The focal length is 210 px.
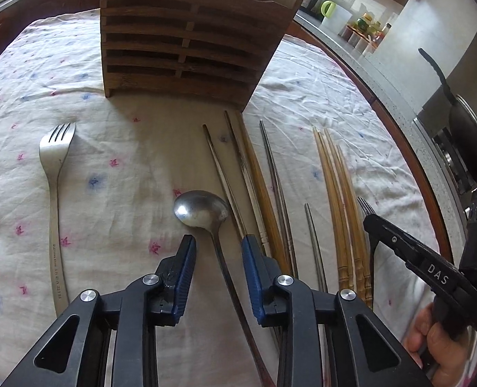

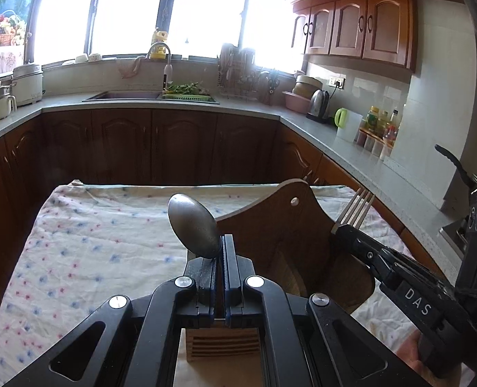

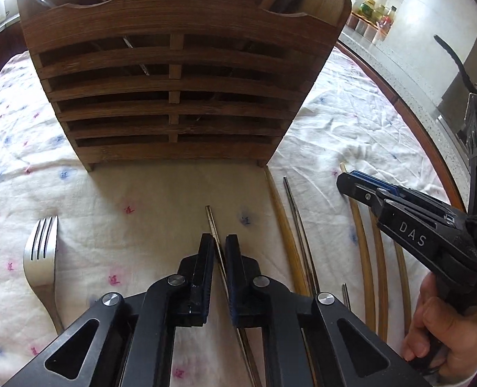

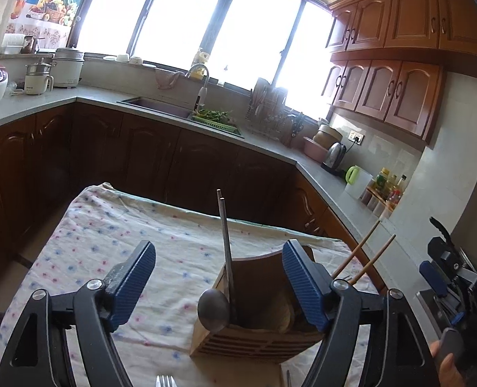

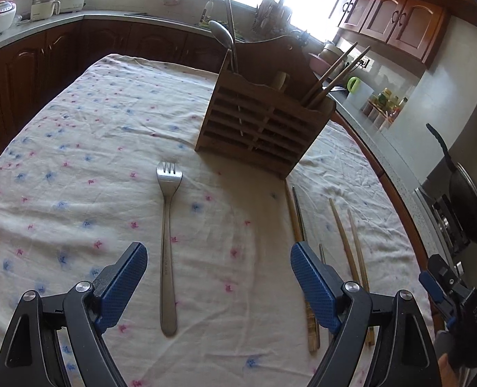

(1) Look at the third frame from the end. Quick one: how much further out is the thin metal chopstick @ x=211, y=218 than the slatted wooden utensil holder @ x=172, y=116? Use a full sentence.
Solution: The range offset of the thin metal chopstick @ x=211, y=218 beyond the slatted wooden utensil holder @ x=172, y=116 is 2.9 centimeters.
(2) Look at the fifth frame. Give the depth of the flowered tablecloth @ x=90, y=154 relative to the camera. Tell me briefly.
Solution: The camera depth at the flowered tablecloth @ x=90, y=154 is 19.6 centimeters.
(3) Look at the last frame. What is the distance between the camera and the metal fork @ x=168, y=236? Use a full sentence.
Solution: The range from the camera to the metal fork @ x=168, y=236 is 18.1 centimeters.
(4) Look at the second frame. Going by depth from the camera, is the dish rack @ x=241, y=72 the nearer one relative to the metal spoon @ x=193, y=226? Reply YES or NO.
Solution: NO
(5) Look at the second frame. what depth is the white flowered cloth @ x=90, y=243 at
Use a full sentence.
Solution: The camera depth at the white flowered cloth @ x=90, y=243 is 25.6 centimeters.
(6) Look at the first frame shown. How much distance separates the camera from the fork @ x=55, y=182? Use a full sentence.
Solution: Relative to the camera, the fork @ x=55, y=182 sits at a depth of 10.1 centimeters.
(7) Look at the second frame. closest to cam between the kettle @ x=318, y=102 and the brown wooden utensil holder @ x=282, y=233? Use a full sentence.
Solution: Of the brown wooden utensil holder @ x=282, y=233 and the kettle @ x=318, y=102, the one nearer the lens is the brown wooden utensil holder.
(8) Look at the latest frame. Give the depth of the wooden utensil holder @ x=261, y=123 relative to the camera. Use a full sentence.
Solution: In camera coordinates, the wooden utensil holder @ x=261, y=123 has a depth of 24.6 centimeters.
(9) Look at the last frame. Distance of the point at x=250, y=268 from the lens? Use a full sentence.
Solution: Looking through the camera, the point at x=250, y=268 is about 19.5 centimeters away.
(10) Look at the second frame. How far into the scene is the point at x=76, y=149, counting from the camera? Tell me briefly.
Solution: The point at x=76, y=149 is at a depth of 93.7 centimeters.
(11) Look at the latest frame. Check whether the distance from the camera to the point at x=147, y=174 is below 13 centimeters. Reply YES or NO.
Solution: NO
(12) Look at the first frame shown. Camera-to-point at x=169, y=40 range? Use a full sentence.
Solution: The point at x=169, y=40 appears at a camera distance of 12.3 centimeters.
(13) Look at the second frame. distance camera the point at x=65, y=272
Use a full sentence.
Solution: Seen from the camera, the point at x=65, y=272 lies at a depth of 20.2 centimeters.
